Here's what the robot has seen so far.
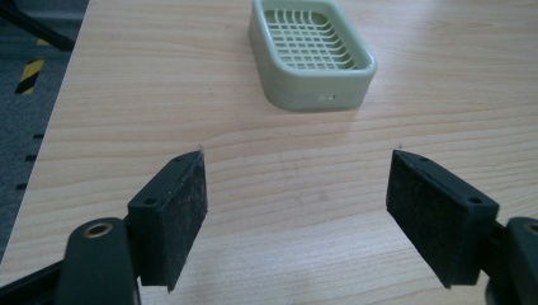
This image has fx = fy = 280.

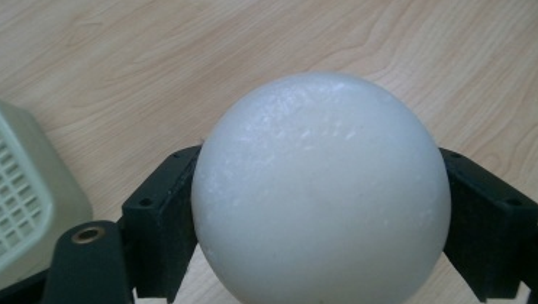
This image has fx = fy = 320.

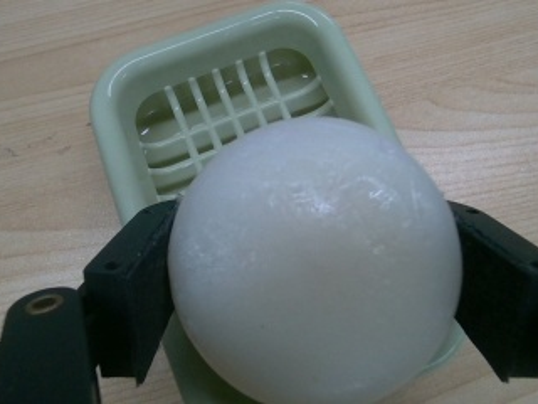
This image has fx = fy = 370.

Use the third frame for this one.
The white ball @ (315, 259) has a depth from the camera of 7 cm.
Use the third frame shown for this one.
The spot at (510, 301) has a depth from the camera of 7 cm.
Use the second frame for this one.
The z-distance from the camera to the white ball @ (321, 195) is 7 cm.
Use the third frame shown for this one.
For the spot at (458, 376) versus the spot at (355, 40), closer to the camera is the spot at (458, 376).
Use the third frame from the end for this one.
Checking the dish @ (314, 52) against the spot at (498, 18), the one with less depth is the dish @ (314, 52).
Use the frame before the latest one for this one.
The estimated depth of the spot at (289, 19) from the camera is 24 cm.
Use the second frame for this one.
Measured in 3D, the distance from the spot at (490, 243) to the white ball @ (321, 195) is 4 cm.
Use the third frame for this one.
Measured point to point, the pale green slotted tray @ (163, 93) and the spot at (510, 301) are 11 cm apart.
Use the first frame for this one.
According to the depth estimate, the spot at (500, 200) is 19 cm from the camera.
